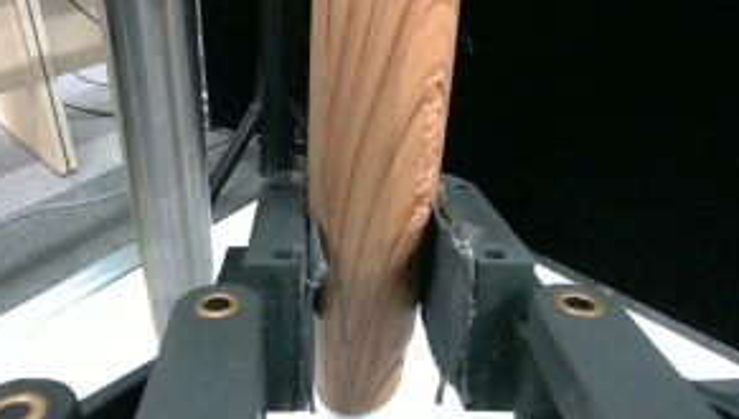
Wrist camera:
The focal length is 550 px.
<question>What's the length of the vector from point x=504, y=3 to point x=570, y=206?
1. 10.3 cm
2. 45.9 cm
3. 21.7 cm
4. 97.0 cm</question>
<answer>2</answer>
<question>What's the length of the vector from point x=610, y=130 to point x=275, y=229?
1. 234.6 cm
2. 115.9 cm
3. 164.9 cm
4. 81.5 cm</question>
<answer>2</answer>
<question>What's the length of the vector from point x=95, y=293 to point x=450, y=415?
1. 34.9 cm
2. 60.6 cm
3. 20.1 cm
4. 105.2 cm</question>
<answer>1</answer>
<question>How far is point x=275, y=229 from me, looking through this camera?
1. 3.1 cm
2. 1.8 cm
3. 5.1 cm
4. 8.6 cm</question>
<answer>4</answer>
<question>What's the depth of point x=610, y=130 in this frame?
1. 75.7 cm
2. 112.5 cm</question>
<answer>2</answer>
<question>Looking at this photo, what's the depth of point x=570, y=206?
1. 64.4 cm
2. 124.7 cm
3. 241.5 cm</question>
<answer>2</answer>
